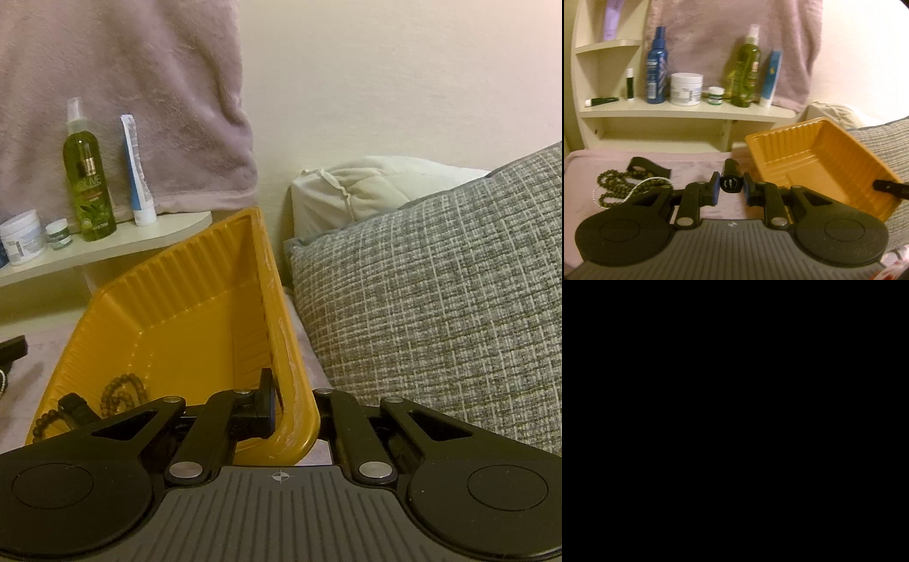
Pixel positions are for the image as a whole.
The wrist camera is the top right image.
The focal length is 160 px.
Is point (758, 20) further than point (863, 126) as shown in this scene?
No

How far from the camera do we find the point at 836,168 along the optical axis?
0.28 m

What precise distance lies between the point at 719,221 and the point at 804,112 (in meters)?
0.49

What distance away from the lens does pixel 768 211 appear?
0.07 m

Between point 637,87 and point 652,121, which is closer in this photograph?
point 637,87

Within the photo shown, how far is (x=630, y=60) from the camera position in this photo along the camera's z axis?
0.860ft

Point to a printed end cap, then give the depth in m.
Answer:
[731, 179], 0.125 m

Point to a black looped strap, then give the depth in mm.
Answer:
(647, 166), 218 mm

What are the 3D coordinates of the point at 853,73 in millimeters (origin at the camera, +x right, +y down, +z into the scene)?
(458, -241, 444)

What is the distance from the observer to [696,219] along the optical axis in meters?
0.06

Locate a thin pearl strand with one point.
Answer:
(631,192)

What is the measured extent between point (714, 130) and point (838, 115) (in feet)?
1.15

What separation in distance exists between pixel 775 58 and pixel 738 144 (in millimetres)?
217

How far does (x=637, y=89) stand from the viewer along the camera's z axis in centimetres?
29.3

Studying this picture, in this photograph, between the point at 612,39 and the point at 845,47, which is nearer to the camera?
the point at 612,39

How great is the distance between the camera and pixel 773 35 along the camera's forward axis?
0.30 m

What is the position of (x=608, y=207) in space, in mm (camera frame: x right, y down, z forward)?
(-176, 100, 161)

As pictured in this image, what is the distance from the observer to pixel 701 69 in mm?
304

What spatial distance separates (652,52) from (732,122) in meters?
0.20

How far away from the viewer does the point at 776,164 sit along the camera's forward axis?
321mm
